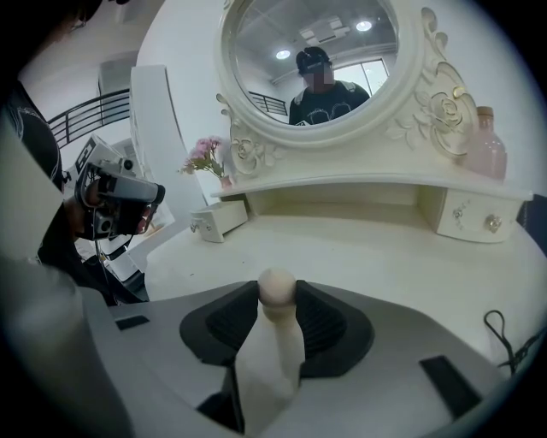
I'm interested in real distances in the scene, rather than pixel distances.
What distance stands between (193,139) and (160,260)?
657 millimetres

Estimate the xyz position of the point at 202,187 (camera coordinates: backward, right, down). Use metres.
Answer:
(-0.802, -0.481, -0.213)

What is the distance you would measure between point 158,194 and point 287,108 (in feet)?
1.128

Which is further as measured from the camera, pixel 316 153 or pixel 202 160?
pixel 202 160

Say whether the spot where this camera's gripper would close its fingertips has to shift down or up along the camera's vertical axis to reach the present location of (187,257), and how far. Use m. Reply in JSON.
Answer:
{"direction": "down", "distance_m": 0.036}

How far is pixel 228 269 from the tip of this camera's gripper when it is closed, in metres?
0.115

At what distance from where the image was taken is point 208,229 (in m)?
0.279

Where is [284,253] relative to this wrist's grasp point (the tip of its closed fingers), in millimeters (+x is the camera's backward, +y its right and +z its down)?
(-91, 23, 1)

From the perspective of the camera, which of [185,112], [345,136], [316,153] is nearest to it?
[345,136]

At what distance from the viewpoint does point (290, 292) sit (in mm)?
96

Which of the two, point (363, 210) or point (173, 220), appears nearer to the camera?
point (363, 210)

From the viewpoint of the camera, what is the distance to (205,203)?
0.859 metres

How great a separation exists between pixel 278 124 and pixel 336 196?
0.231 meters

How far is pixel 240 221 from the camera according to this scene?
33.7 centimetres

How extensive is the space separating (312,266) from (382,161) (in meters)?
0.246

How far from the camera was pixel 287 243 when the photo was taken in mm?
220

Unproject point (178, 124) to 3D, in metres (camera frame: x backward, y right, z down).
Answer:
(-0.615, -0.623, -0.618)

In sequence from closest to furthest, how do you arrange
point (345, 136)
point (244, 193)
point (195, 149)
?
1. point (345, 136)
2. point (244, 193)
3. point (195, 149)

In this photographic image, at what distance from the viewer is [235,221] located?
1.063ft

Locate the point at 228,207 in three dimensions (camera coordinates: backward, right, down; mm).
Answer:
(-306, -111, -29)

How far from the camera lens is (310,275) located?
5.86 inches

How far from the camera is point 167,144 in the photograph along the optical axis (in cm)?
60.0

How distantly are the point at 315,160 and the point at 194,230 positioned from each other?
35.1 centimetres

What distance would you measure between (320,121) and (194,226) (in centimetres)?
39.8

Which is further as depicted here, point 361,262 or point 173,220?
point 173,220

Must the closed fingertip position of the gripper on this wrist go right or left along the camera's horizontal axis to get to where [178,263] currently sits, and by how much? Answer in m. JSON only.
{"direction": "left", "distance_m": 0.210}

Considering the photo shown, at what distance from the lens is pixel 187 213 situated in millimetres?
766
